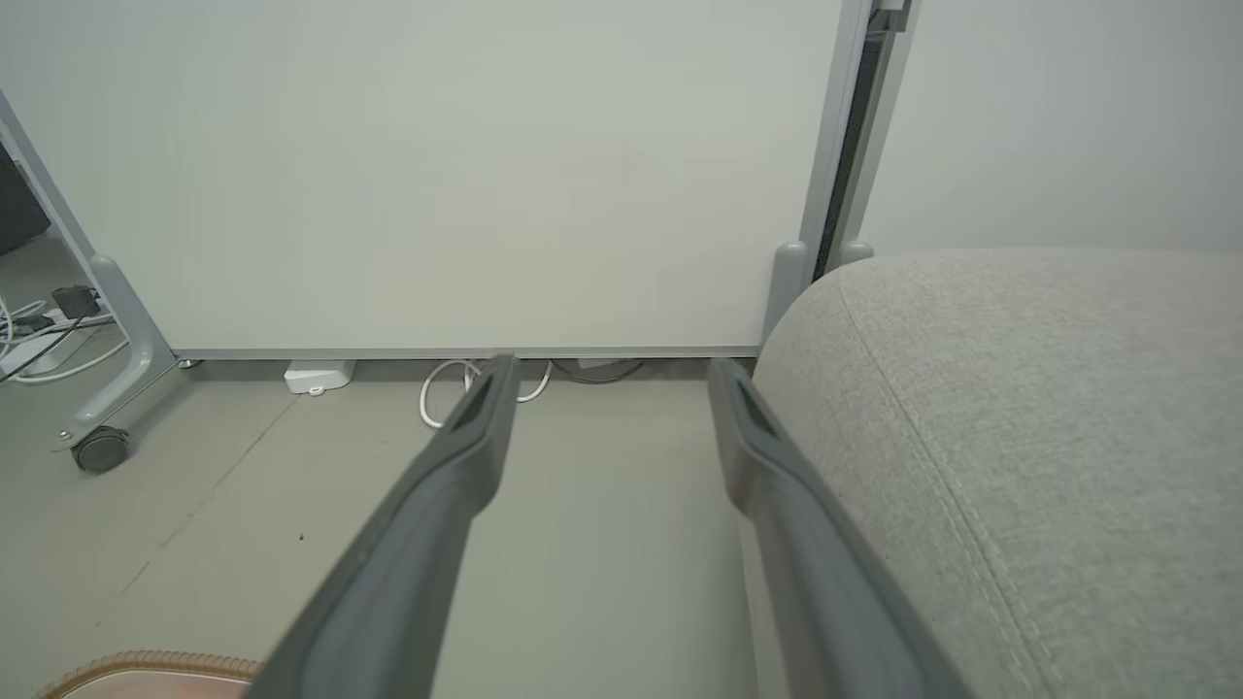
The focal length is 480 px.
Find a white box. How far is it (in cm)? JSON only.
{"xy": [319, 375], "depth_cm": 74.9}
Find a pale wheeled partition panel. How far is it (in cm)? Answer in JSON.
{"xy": [438, 176], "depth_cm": 55.9}
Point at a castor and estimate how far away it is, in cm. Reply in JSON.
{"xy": [100, 449], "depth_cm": 61.8}
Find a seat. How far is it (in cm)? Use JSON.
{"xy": [1048, 409], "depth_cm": 18.5}
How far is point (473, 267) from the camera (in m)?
0.628
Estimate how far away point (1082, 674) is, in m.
0.120
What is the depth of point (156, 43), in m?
0.480
